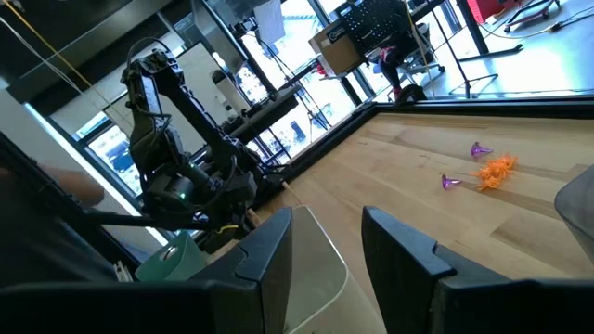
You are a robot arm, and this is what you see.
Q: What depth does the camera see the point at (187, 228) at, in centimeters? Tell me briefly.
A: The point at (187, 228) lies at roughly 47.6 cm from the camera.
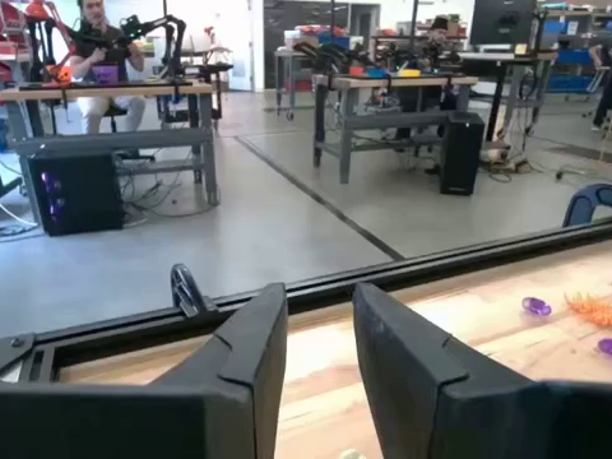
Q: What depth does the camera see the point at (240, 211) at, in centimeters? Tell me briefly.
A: The point at (240, 211) lies at roughly 292.4 cm from the camera.
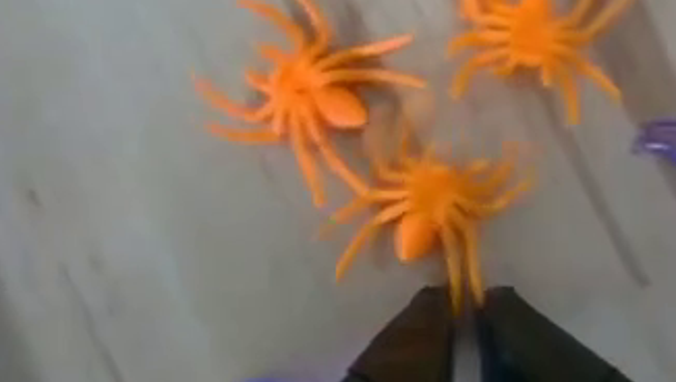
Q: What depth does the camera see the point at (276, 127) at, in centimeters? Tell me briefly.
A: The point at (276, 127) lies at roughly 10.8 cm from the camera.
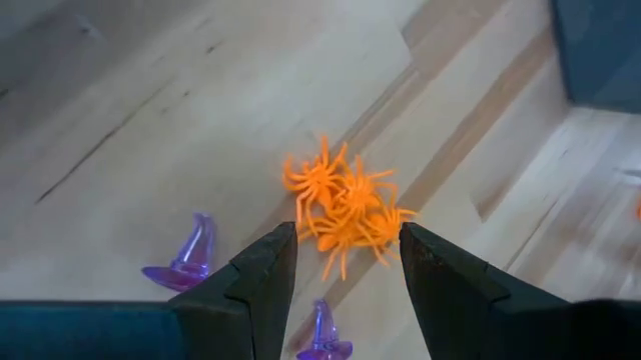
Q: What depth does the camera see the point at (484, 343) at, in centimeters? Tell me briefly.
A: The point at (484, 343) lies at roughly 6.2 cm from the camera.
